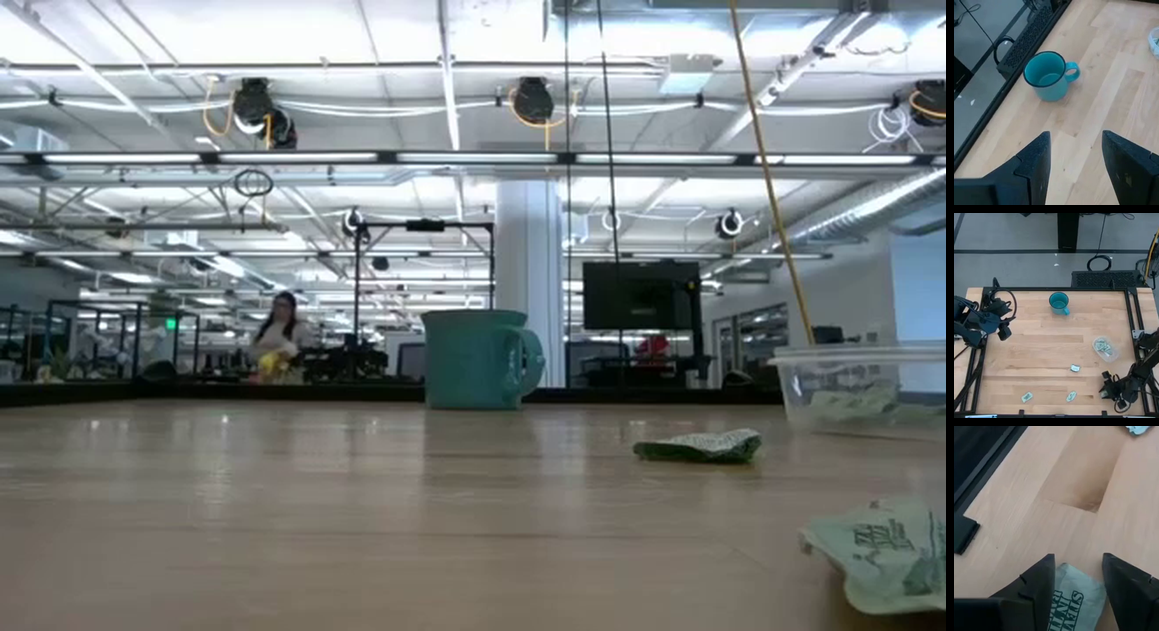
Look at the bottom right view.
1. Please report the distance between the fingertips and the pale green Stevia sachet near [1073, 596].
About 2.2 cm.
